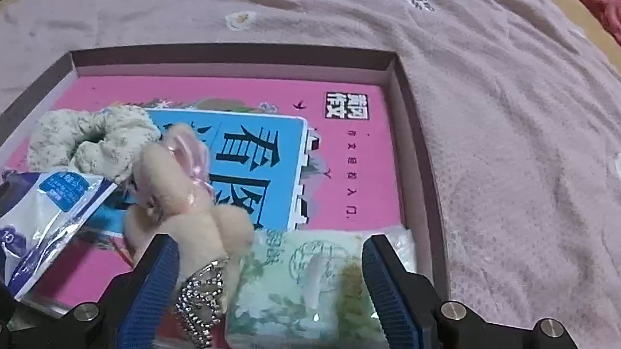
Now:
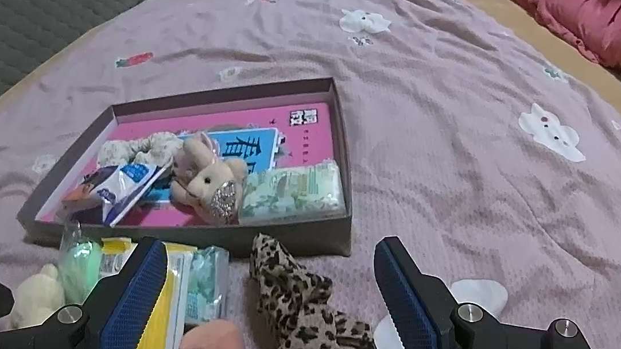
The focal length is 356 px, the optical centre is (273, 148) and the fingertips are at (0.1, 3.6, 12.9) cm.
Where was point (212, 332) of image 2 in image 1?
out of view
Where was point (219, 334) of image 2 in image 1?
out of view
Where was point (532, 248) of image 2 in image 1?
out of view
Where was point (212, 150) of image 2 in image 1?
[192, 171]
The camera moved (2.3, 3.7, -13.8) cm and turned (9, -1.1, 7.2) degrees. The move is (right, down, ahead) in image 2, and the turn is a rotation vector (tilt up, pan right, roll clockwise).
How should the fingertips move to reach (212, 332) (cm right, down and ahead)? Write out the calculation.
In image 1: out of view, so can't triangulate
Depth by eye ~ 17.6 cm
Right of the camera ~ -3.4 cm
Down from the camera ~ 10.1 cm
From the fingertips = (right, down, depth) - fingertips = (-3.4, 10.1, 17.6) - (0.1, 3.6, 12.9) = (-3.5, 6.5, 4.7) cm
Between the fingers? no
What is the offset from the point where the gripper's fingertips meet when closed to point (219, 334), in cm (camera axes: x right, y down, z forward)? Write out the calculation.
In image 1: out of view, so can't triangulate
Depth by eye ~ 16.9 cm
Right of the camera ~ -2.9 cm
Down from the camera ~ 9.9 cm
From the fingertips = (right, down, depth) - fingertips = (-2.9, 9.9, 16.9) - (0.1, 3.6, 12.9) = (-3.0, 6.3, 4.0) cm
Between the fingers? no
